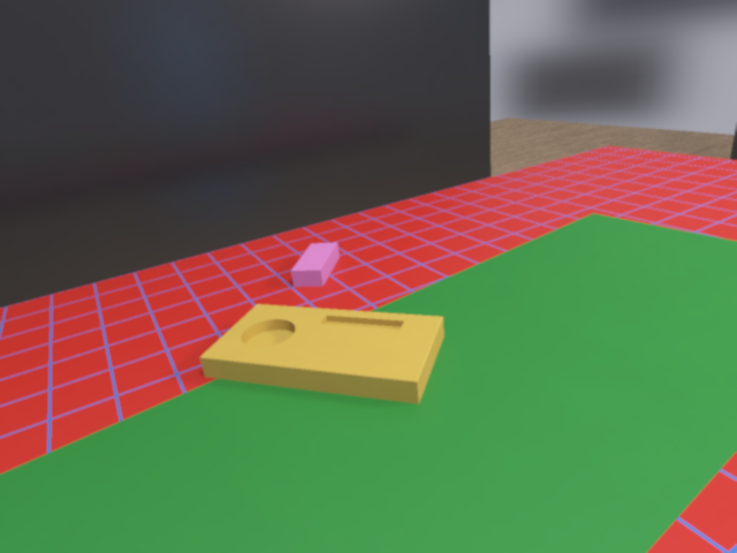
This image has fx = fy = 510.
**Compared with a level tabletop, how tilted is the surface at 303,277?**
~89°

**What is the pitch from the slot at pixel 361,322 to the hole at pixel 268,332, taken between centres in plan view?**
~2 inches

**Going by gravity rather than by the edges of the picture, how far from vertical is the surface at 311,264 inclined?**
~89°

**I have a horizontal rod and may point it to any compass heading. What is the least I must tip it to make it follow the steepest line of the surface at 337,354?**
~0°

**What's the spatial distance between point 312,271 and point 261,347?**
~4 inches

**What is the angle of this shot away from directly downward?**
~66°

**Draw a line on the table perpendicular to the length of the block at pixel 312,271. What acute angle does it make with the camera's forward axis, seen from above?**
~80°

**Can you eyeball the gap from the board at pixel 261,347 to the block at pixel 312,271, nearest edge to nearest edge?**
~2 inches

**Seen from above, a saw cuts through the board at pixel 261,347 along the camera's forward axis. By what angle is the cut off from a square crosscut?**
~19°

